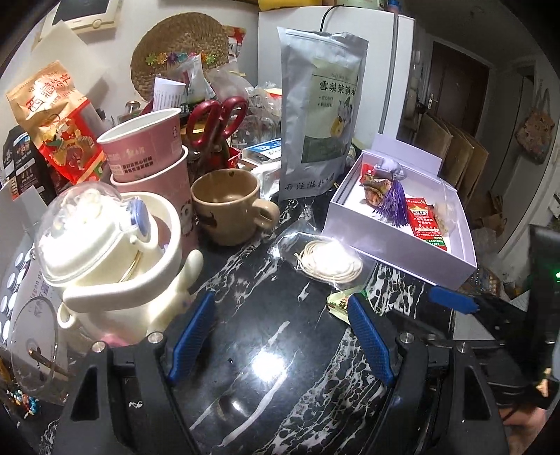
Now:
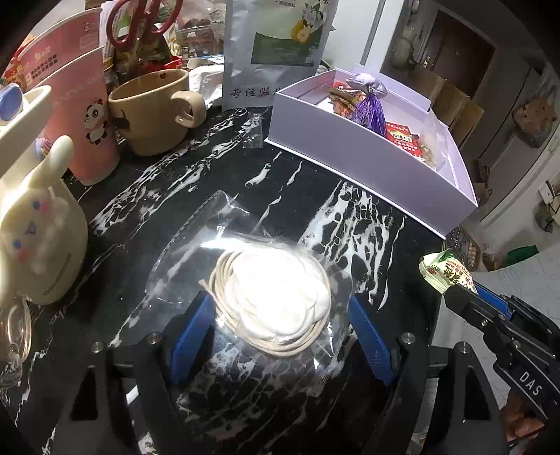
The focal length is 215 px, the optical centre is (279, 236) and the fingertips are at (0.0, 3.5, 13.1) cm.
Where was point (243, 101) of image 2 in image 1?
[294, 193]
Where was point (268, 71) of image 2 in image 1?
[314, 167]
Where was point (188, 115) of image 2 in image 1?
[265, 218]
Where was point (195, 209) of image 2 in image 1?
[280, 295]
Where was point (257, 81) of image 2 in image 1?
[306, 176]
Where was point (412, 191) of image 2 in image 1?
[429, 267]
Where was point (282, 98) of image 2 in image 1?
[333, 205]
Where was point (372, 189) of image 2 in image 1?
[400, 267]
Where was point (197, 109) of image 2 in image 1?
[275, 216]
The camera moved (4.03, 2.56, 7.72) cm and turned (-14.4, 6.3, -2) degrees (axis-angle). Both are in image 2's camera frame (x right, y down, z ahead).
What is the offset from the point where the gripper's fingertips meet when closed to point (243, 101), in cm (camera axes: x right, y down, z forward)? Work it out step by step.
Same point in image 1: (294, 193)
Lens distortion: too large to triangulate
Depth by eye ≈ 24.5 cm
Right of the camera ≈ -4.8 cm
Down from the camera ≈ -18.2 cm
Offset = (right, down, depth) − fingertips = (-4.8, -18.2, 24.5) − (0.0, 3.5, 13.1) = (-4.8, -21.7, 11.4) cm
Between the fingers? no
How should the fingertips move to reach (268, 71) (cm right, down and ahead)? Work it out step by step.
Same point in image 1: (314, 167)
Lens distortion: too large to triangulate
Depth by eye ≈ 21.6 cm
Right of the camera ≈ -1.3 cm
Down from the camera ≈ -21.3 cm
Offset = (right, down, depth) − fingertips = (-1.3, -21.3, 21.6) − (0.0, 3.5, 13.1) = (-1.3, -24.8, 8.5) cm
Between the fingers? no
